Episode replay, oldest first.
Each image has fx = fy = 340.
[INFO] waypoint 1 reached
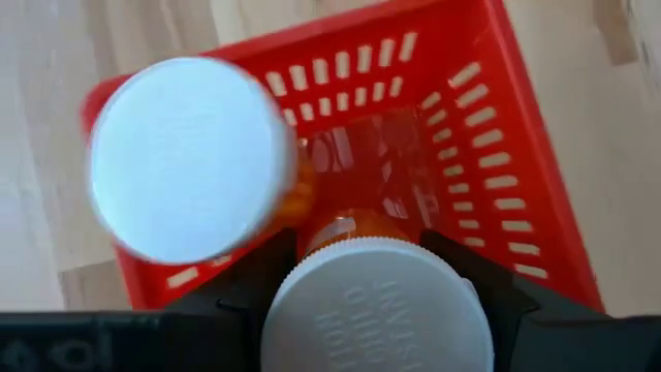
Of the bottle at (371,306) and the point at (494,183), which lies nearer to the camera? the bottle at (371,306)
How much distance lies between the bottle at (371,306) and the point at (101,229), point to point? ~5.1 in
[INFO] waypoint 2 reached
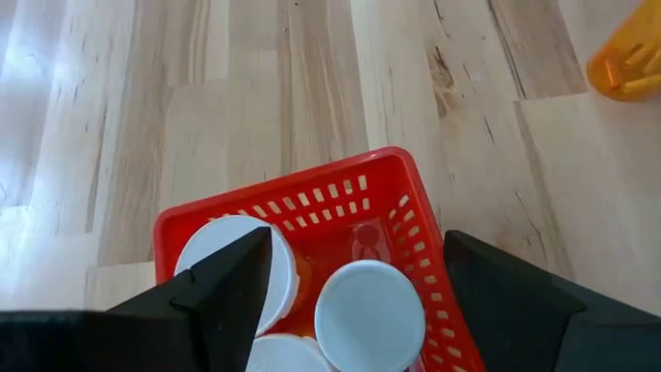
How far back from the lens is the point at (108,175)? ~8.5 in
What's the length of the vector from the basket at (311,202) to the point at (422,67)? ~4.9 in
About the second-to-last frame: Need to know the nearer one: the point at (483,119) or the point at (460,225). the point at (483,119)
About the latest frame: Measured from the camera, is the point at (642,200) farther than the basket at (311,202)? yes
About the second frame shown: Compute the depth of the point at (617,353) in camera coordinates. ~2.1 in
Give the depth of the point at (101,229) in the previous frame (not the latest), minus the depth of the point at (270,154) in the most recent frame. -2.7 in
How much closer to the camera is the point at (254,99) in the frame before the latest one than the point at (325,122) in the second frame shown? 5.4 in
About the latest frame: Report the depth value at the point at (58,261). ~8.0 in
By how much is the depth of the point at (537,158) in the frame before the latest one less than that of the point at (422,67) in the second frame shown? 5.0 in
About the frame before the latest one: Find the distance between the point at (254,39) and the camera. ~3.4 in
